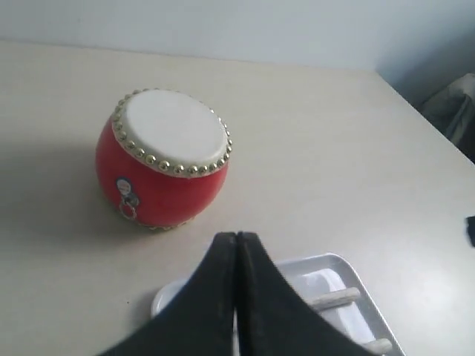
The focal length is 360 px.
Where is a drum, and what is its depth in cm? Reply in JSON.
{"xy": [164, 148], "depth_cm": 33.4}
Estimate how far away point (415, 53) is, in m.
1.055
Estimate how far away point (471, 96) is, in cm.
97.8
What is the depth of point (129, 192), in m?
0.344
